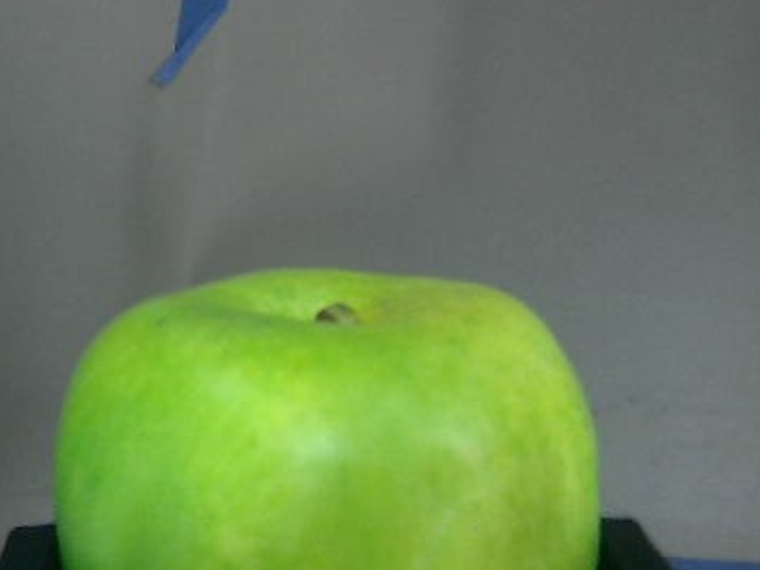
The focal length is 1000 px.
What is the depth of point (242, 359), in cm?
14.3
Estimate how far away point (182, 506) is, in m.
0.133
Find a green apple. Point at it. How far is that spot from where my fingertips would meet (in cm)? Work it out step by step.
Where the fingertips would meet: pixel (318, 557), depth ≈ 16.0 cm
Green apple: pixel (327, 484), depth ≈ 13.0 cm
Forward = object depth − fingertip depth = 13.0 − 16.0 = -3.0 cm
Right of the fingertips ≈ -0.1 cm
Down from the fingertips ≈ -2.0 cm
Distance = √(forward² + right² + down²) = √((-3.0)² + (-0.1)² + (-2.0)²) = 3.6 cm
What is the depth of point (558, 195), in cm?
23.1
